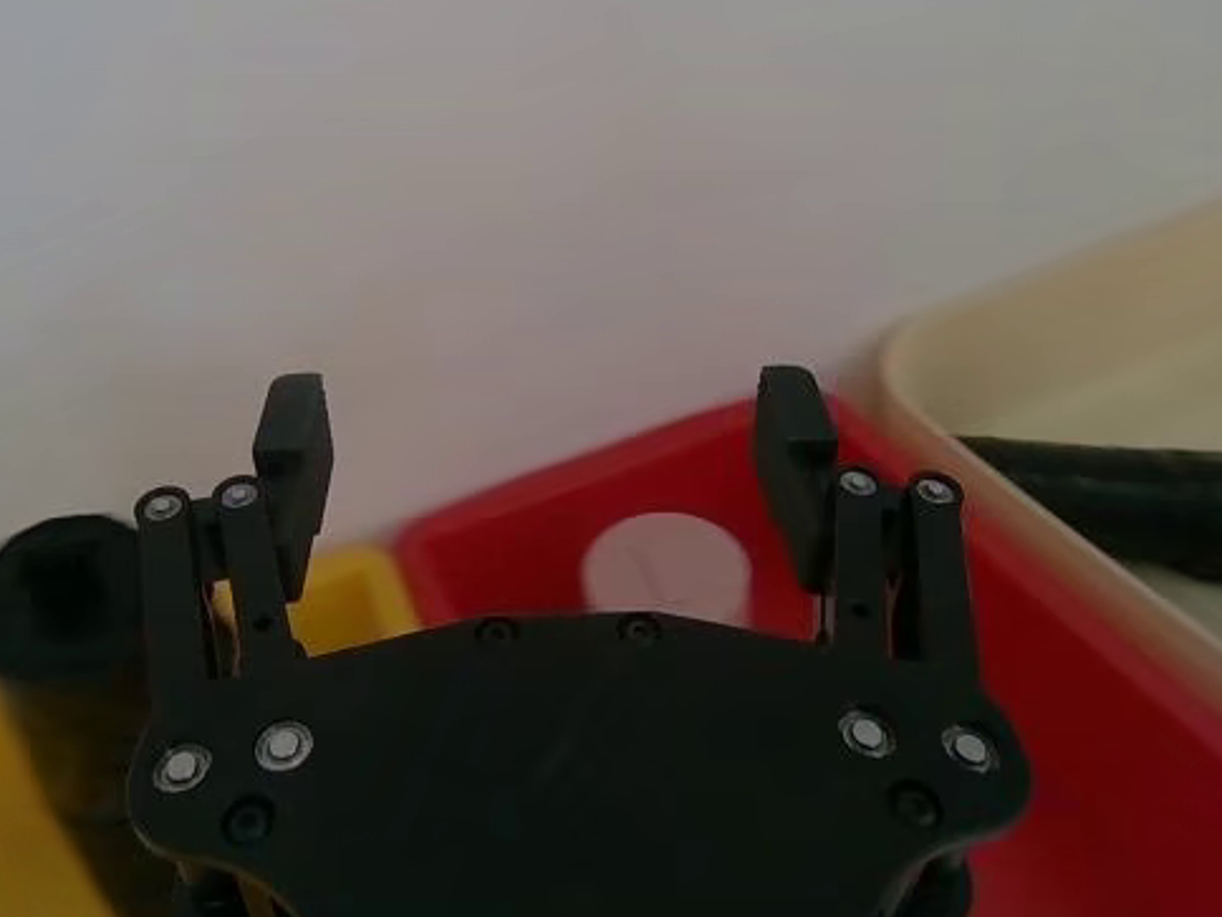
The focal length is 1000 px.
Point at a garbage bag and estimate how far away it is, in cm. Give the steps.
Pixel: (1150, 511)
Endpoints: (1139, 561), (1146, 450)
Size in the image = sqrt((1146 - 1139)^2 + (561 - 450)^2) = 111 px
Actual size ≈ 4.4 cm
Distance = focal length * actual size / size in the image = 1000 * 4.4 / 111 = 39.6 cm
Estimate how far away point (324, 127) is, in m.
0.276
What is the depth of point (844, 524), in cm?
14.4
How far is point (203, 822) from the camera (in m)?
0.095
